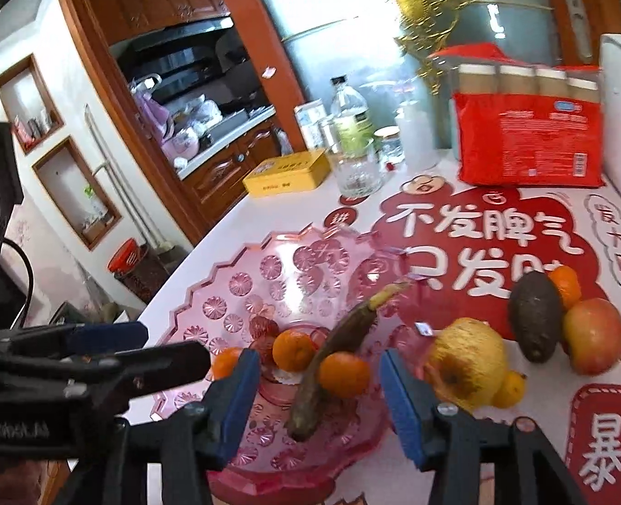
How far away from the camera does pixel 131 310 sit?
1.32m

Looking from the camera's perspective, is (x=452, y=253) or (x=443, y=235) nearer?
(x=452, y=253)

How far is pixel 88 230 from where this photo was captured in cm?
119.8

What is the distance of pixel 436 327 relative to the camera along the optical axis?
247mm

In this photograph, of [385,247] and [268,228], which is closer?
[385,247]

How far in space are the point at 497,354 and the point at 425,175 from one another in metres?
0.39

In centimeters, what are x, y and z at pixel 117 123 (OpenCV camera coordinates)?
(-83.1, -58.2, 90.7)

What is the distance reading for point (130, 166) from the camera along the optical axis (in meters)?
1.11

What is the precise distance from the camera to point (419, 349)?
169mm

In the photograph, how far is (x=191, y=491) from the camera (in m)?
0.04

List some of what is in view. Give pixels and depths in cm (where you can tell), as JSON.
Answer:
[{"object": "red apple", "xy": [593, 335]}, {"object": "dark avocado", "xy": [536, 316], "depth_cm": 16.7}, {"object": "yellow apple", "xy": [467, 364], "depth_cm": 14.8}, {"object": "pink glass fruit dish", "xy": [236, 287]}, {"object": "brown overripe banana", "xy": [332, 351]}]

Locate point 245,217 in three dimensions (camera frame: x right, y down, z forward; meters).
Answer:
(-0.137, -0.074, 0.576)

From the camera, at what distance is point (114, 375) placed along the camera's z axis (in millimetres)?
71

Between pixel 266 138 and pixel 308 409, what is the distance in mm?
1820

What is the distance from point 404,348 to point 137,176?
4.569 feet

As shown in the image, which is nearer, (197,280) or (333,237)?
(333,237)

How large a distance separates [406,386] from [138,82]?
1.59 m

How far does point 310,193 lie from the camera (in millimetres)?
553
